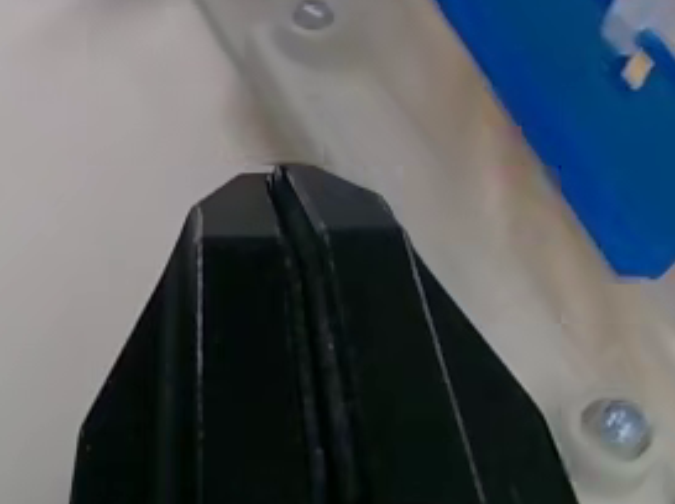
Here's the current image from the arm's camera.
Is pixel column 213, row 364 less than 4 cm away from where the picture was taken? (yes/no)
no
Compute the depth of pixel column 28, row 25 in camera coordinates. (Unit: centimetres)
22.1 cm
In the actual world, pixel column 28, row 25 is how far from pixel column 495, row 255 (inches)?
4.7 in
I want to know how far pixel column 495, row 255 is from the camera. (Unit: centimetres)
18.9 cm
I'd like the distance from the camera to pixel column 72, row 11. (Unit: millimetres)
225 mm
